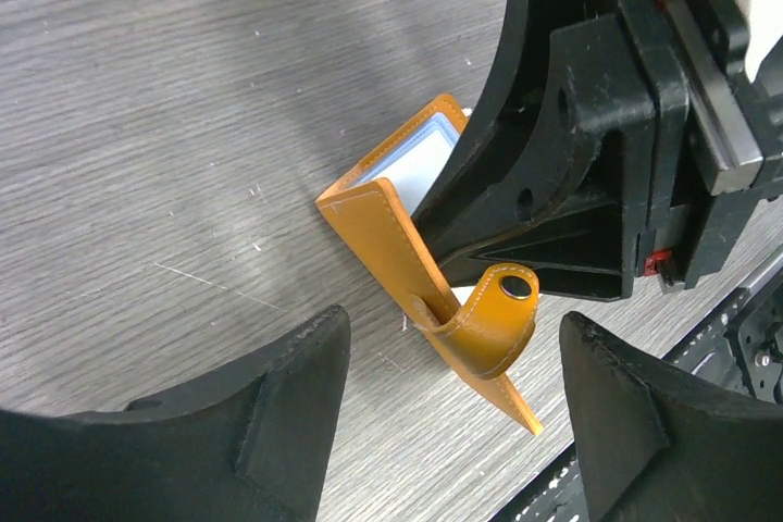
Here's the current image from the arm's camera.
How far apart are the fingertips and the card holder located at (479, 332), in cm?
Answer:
2 centimeters
